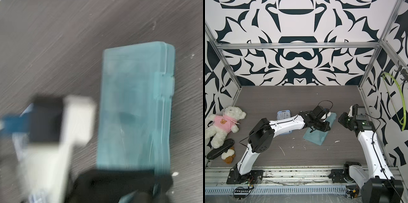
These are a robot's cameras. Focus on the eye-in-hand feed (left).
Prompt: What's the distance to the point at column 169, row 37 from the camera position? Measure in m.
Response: approx. 0.270 m

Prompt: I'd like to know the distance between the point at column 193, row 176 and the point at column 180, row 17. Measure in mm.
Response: approx. 193 mm

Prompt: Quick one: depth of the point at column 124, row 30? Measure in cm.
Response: approx. 33.0 cm

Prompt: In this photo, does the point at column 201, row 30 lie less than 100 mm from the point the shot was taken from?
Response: no

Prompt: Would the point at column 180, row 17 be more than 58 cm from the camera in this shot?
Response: no

